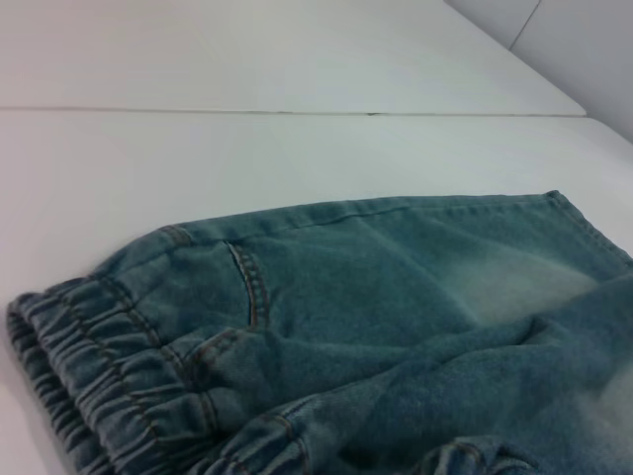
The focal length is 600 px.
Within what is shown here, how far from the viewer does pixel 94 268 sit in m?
0.291

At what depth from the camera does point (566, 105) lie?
85.5cm

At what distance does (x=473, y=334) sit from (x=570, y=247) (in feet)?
0.742

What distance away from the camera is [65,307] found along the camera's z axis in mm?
250

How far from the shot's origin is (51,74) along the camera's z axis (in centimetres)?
40.3

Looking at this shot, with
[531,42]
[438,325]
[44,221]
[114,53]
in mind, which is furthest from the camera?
[531,42]

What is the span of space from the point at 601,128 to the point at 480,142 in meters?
0.319

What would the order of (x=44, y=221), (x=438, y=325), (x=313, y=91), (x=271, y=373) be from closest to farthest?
(x=271, y=373), (x=44, y=221), (x=438, y=325), (x=313, y=91)

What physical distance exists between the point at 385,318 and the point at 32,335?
0.185 meters

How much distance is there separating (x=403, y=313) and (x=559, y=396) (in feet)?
0.311

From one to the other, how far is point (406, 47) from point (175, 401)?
2.107ft

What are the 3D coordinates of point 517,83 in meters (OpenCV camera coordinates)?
(0.288, -0.218, 0.842)

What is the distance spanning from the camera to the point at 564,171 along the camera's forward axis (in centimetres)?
65.2

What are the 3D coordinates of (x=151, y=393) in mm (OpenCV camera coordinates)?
(-60, 58, 231)

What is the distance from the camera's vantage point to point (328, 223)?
0.392 metres

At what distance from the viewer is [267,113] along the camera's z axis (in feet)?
1.584

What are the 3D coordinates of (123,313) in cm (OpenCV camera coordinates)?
(-7.9, 3.1, 25.8)

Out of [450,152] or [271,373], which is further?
[450,152]

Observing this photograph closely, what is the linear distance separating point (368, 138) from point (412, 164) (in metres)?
0.045

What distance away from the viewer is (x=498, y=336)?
13.42 inches

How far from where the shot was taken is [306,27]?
0.674 m

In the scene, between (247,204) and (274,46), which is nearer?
(247,204)
